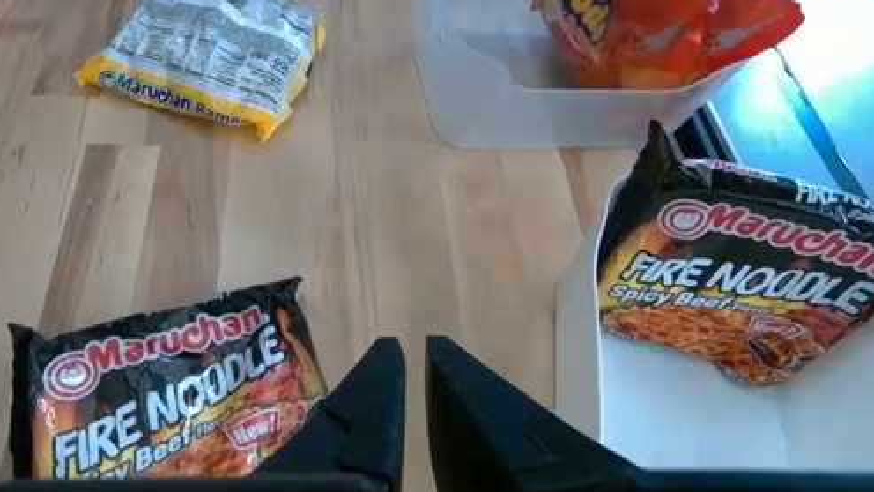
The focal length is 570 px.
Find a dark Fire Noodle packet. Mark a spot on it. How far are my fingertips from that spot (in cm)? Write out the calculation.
Where the fingertips would meet: at (421, 359), depth ≈ 10.9 cm
Dark Fire Noodle packet: at (171, 392), depth ≈ 25.1 cm
Forward = object depth - fingertip depth = 25.1 - 10.9 = 14.2 cm
Right of the fingertips ≈ -9.6 cm
Down from the fingertips ≈ 3.9 cm
Straight-line distance = √(forward² + right² + down²) = √(14.2² + (-9.6)² + 3.9²) = 17.6 cm
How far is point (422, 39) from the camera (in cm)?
40.0
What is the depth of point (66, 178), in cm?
33.8
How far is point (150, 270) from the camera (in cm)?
31.4
